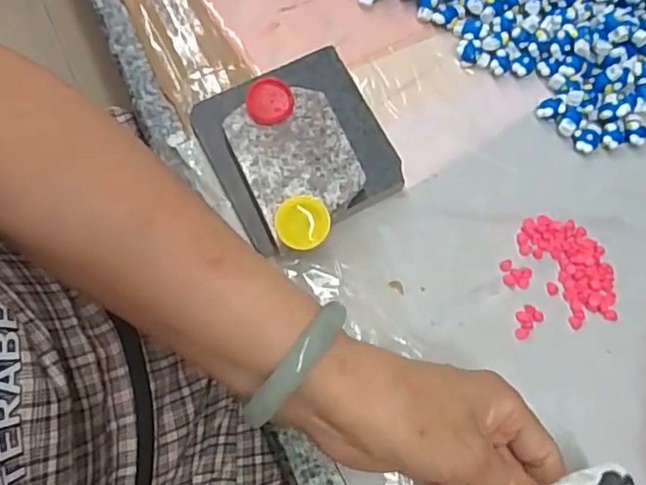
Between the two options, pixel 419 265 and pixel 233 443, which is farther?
pixel 233 443

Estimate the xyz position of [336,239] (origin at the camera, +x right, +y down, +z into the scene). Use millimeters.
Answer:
(8, -2, 349)

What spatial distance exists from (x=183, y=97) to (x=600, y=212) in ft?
0.885

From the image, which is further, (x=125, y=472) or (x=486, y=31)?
(x=486, y=31)

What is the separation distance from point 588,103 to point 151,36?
28.4cm

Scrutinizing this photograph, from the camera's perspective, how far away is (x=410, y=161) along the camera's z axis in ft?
1.196

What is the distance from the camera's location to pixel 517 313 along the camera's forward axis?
343 mm

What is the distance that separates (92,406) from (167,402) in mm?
63

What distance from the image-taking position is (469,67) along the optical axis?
38.6cm

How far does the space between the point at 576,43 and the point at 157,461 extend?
368mm

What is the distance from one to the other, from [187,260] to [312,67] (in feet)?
0.548

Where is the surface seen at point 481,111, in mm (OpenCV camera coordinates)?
(103, -85, 382)

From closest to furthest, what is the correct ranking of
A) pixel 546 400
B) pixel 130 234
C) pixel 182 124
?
pixel 130 234, pixel 546 400, pixel 182 124

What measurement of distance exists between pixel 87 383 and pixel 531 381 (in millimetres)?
248

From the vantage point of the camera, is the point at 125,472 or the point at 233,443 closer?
the point at 125,472

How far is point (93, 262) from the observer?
252 mm

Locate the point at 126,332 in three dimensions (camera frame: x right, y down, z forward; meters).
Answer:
(-0.123, 0.056, 0.368)

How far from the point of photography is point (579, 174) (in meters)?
0.370

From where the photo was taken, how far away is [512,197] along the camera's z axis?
0.365 metres

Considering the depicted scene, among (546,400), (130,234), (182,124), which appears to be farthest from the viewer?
(182,124)

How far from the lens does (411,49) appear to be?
0.389 m

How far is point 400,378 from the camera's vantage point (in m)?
0.253

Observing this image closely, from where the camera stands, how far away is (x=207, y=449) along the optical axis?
0.397 m
